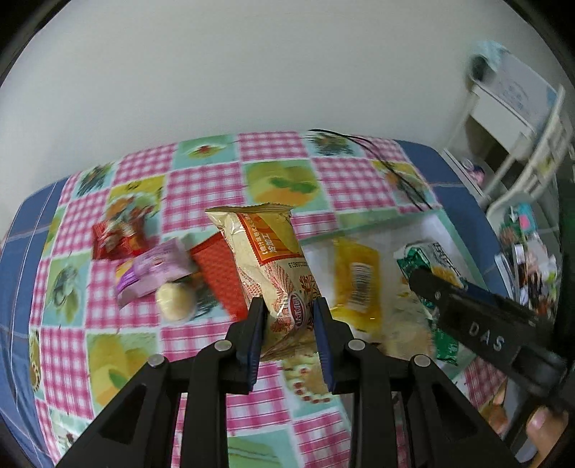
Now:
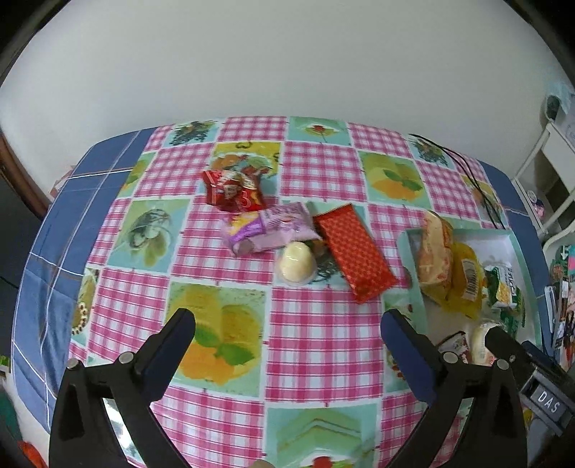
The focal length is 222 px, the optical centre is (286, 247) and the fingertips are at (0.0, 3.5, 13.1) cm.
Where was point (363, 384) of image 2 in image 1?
[266, 412]
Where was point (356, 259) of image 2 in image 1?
[233, 286]
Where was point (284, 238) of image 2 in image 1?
[158, 280]
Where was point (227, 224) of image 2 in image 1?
[114, 274]
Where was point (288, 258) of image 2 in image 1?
[160, 301]
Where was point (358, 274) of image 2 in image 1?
[237, 302]
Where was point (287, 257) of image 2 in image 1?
[160, 300]
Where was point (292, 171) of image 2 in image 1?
[174, 204]
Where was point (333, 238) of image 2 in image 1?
[209, 268]
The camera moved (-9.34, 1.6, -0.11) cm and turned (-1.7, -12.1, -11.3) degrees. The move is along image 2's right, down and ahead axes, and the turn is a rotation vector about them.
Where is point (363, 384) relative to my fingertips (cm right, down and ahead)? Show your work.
Match in image 1: (266, 412)
Lens distortion: too large to triangulate
Depth by eye ≈ 18.6 cm
Right of the camera ≈ 7.9 cm
Down from the camera ≈ 14.1 cm
Offset = (right, down, depth) - fingertips = (7.9, 14.1, 18.6) - (0.0, 3.5, 13.1) = (7.9, 10.6, 5.5) cm
Would the fingertips close on that exact spot? no
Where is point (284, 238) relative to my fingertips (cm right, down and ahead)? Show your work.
Match in image 1: (158, 280)
Lens distortion: too large to triangulate
Depth by eye ≈ 23.7 cm
Right of the camera = (x - centre x) * depth / focal length = (284 - 286) * 23.7 / 222 = -0.2 cm
Down from the camera = (y - centre y) * depth / focal length = (238 - 247) * 23.7 / 222 = -1.0 cm
Offset = (right, down, depth) - fingertips = (-0.2, -1.0, 23.7) - (0.0, 3.5, 13.1) = (-0.2, -4.5, 10.6) cm
Would the fingertips close on that exact spot? no
